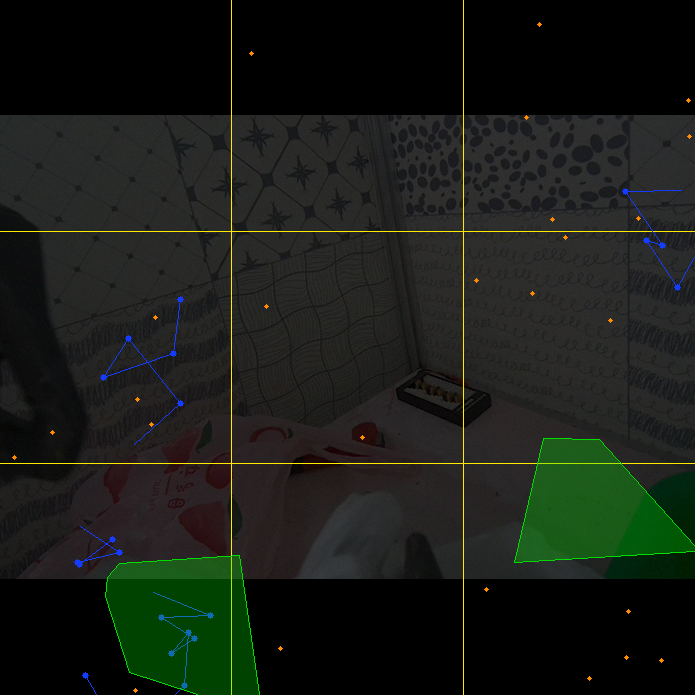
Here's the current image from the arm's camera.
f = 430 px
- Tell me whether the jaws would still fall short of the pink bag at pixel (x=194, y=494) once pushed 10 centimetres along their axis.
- yep
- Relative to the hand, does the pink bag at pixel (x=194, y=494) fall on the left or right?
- left
